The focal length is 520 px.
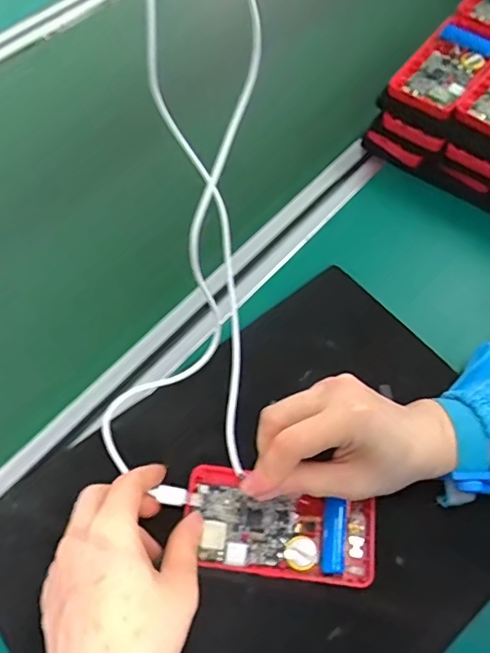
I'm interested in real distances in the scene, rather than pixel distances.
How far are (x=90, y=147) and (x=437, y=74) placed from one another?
0.340 metres

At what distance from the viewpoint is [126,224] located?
546mm

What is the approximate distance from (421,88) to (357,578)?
1.341 ft

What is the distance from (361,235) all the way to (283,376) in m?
0.219

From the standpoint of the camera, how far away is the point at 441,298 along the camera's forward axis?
0.537 metres

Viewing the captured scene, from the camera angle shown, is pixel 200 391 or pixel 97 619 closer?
pixel 97 619

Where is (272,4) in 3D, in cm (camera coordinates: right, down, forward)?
(4.7, -54.2, 88.9)

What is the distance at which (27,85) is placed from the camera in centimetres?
59.2

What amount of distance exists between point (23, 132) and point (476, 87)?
0.449 meters

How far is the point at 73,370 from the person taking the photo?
58.1 cm

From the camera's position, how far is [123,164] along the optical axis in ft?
1.729

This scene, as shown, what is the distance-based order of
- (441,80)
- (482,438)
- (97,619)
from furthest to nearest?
(441,80) → (482,438) → (97,619)

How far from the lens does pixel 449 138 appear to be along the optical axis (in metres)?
0.465

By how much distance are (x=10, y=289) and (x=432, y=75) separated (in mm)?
476

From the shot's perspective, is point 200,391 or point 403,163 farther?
point 403,163

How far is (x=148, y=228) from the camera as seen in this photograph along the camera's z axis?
54.0cm

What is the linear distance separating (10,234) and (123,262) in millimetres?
127

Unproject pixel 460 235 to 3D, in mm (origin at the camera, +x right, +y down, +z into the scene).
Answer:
(204, -86, 489)

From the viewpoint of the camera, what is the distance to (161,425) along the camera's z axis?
370mm

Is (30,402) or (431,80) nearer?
(431,80)

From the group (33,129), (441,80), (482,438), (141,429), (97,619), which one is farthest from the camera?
(33,129)

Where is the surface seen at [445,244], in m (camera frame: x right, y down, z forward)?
(0.196, -0.080, 0.504)

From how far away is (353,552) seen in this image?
325 millimetres
